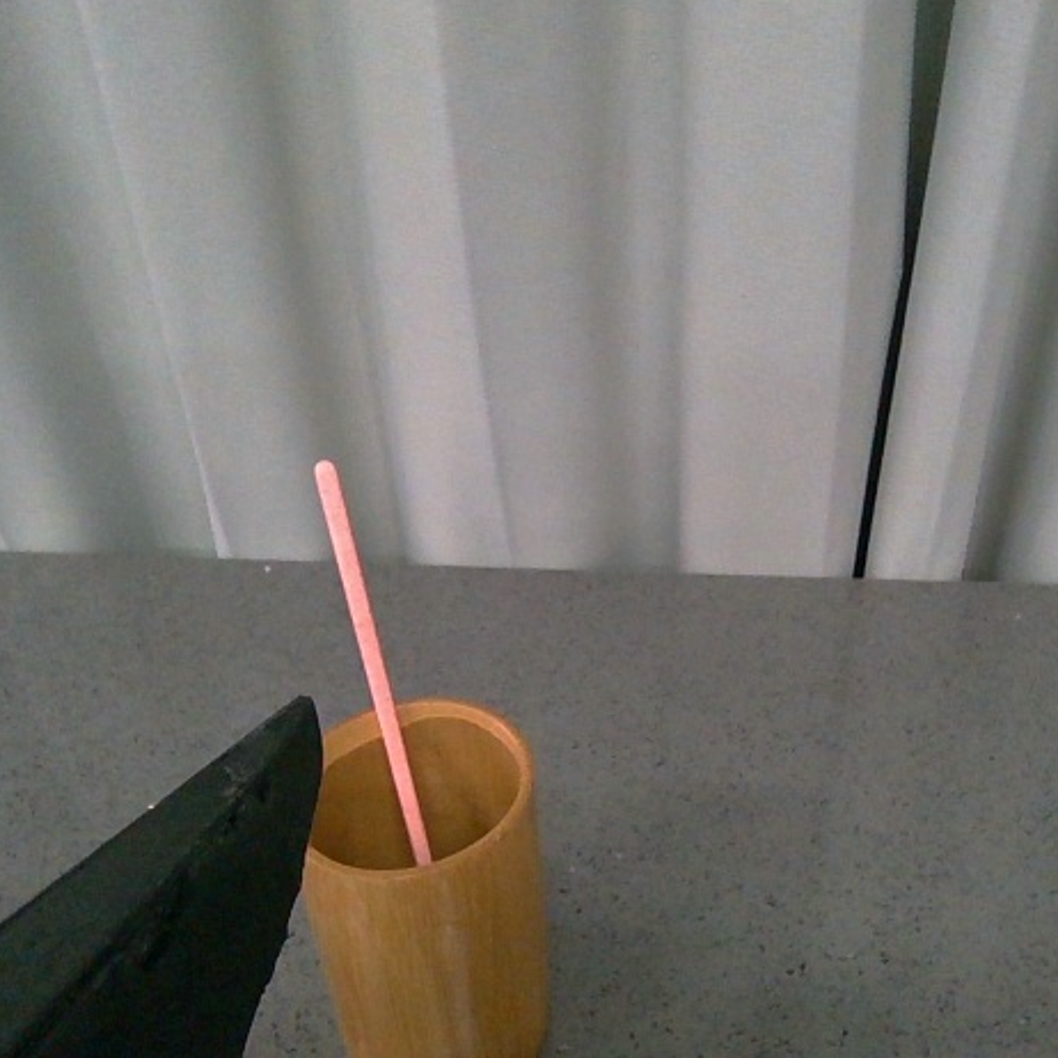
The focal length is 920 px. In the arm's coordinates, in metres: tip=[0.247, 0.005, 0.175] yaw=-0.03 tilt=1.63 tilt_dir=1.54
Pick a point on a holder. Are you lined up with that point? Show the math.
Holder: at (424, 908)
Where the gripper would land if it went straight down: below the picture
Error right in the picture ≈ -0.065 m
Error up in the picture ≈ 0.105 m
Picture right, in the arm's axes = (cos(yaw), sin(yaw)) = (cos(-0.03), sin(-0.03)) = (1.000, -0.030)
Picture up, in the arm's axes = (-sin(yaw), cos(yaw)) = (0.030, 1.000)
Move = error right · picture right + error up · picture up = -0.065 · (1.000, -0.030) + 0.105 · (0.030, 1.000) = (-0.062, 0.107) m
Goal = tip + move = (0.247, 0.005) + (-0.062, 0.107) = (0.185, 0.112) m
Length of the move = √((-0.062)² + 0.107²) = 0.124 m
Lined up (within 0.02 m)? 0.124 ≥ 0.02, so no
